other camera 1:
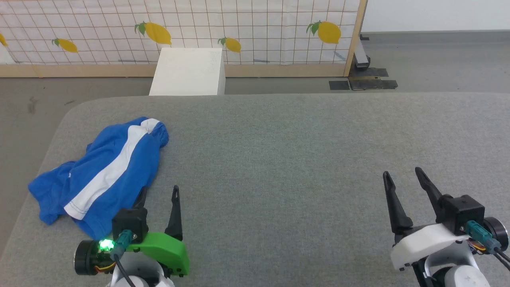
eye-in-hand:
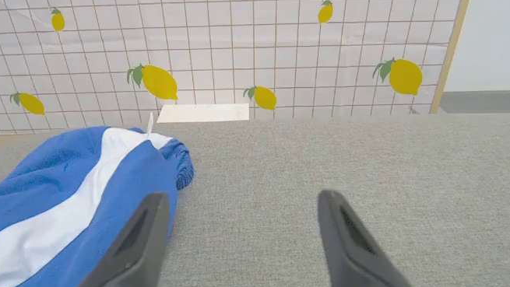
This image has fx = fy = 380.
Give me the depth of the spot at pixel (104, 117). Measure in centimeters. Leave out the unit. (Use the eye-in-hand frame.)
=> 98.6
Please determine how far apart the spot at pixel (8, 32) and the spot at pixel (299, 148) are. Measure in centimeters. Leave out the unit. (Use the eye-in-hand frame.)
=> 81.2
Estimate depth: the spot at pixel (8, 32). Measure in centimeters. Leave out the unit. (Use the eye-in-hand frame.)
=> 85.9
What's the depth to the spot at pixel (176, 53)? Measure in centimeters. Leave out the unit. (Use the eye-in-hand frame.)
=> 90.3
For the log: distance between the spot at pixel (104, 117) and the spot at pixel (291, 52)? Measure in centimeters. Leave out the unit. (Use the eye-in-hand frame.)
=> 50.3
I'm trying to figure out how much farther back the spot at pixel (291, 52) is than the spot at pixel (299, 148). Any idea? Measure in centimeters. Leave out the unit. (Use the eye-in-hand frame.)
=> 51.9
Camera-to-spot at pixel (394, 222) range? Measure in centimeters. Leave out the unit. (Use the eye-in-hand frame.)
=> 29.4
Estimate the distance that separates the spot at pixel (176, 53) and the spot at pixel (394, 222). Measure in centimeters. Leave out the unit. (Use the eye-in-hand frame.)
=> 72.7
